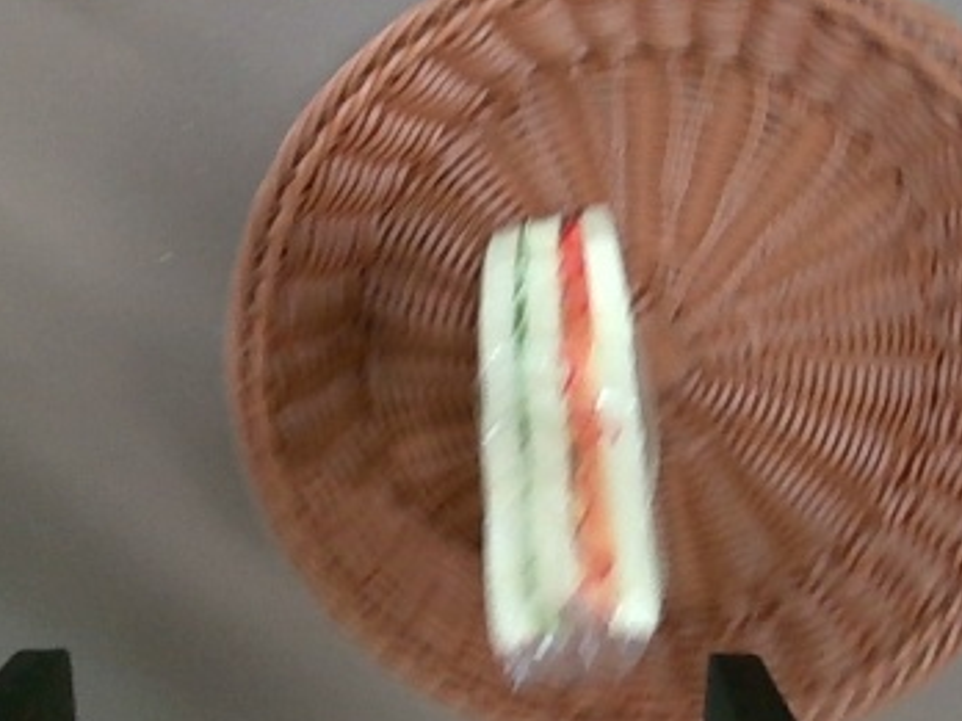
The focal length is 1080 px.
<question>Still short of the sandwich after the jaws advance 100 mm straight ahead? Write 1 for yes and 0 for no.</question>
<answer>1</answer>
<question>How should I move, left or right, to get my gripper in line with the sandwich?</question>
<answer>right</answer>
